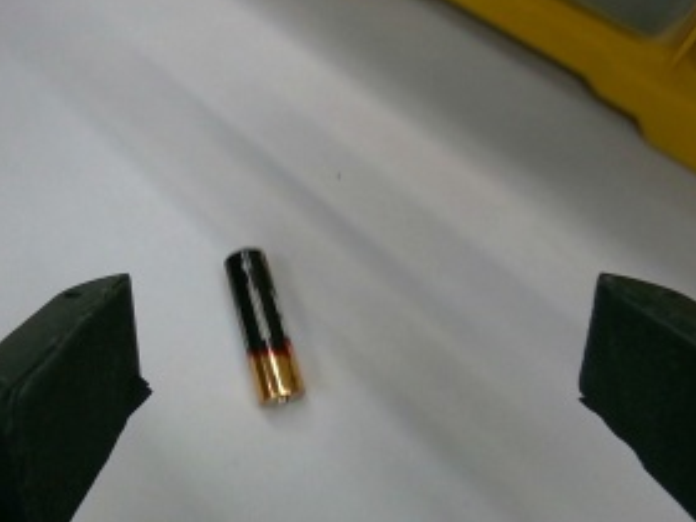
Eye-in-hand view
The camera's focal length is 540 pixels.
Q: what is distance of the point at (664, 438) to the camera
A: Approx. 8.2 cm
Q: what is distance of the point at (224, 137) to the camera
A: Approx. 20.7 cm
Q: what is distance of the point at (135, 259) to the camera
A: Approx. 18.3 cm
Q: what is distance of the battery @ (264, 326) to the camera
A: Approx. 16.1 cm
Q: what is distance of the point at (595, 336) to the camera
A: Approx. 9.7 cm
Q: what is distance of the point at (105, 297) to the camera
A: Approx. 8.3 cm
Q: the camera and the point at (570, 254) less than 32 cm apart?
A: Yes
